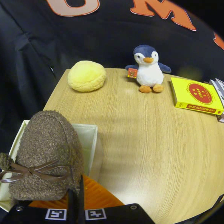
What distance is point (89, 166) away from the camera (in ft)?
0.637

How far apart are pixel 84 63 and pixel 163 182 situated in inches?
23.80

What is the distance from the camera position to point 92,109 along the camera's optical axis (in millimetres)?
489

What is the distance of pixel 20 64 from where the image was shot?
622 millimetres

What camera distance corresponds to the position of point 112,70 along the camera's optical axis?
65.1 cm

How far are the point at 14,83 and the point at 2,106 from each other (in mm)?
209

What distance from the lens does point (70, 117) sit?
0.467 m

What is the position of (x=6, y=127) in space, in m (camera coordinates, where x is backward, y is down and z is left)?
(-0.565, 0.093, 0.655)

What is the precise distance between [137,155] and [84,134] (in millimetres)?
221

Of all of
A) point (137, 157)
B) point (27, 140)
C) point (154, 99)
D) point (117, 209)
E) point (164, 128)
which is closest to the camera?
point (117, 209)

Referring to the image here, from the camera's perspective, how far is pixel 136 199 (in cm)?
28.2

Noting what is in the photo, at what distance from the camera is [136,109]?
48.4cm

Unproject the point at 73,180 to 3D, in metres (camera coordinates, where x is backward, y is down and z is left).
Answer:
(-0.101, 0.078, 0.034)

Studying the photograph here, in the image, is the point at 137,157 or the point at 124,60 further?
the point at 124,60

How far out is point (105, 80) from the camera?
598mm

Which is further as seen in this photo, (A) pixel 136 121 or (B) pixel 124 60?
(B) pixel 124 60

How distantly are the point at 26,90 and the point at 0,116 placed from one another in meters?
0.313

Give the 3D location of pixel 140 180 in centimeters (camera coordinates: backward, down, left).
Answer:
(-31.9, 23.0, -10.5)

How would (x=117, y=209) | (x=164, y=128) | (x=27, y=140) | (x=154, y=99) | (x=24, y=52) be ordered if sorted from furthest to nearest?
(x=24, y=52), (x=154, y=99), (x=164, y=128), (x=27, y=140), (x=117, y=209)

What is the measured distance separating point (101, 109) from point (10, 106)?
2.029 ft

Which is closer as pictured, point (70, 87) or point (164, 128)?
point (164, 128)

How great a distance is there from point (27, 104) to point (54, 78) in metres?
0.338

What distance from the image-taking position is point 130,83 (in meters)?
0.578
